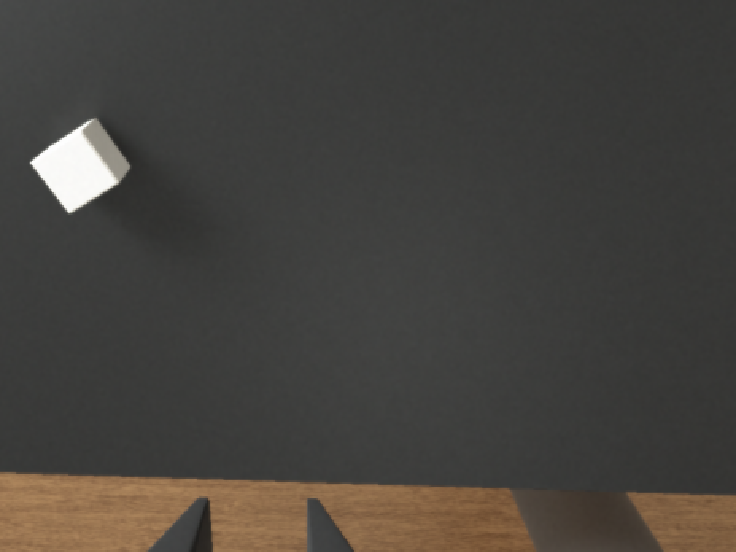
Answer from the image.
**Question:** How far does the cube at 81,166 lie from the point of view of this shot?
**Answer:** Roughly 31.6 cm.

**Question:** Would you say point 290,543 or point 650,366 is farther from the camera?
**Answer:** Point 290,543, I'd say.

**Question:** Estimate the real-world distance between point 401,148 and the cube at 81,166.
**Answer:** Around 15.3 cm, point to point.

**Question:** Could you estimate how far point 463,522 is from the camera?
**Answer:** Looks like 147.1 cm.

